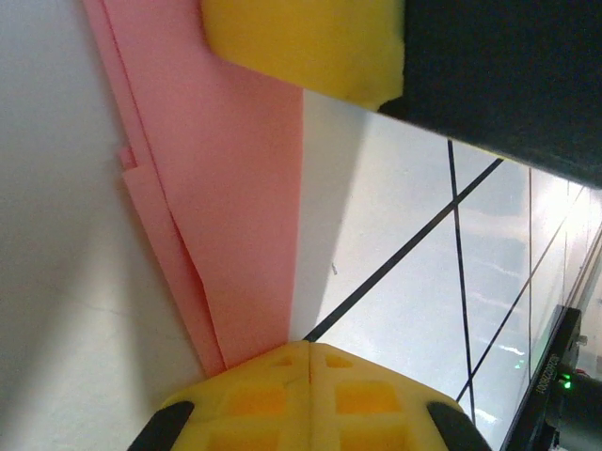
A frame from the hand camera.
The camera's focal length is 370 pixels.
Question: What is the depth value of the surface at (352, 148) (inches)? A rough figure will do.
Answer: 4 inches

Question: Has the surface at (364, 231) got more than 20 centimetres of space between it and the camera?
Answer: Nope

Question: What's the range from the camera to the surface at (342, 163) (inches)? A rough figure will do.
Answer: 4 inches

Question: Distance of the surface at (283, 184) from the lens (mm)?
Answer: 85 millimetres

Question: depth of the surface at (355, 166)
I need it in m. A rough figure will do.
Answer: 0.10 metres

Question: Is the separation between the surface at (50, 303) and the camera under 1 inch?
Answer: Nope

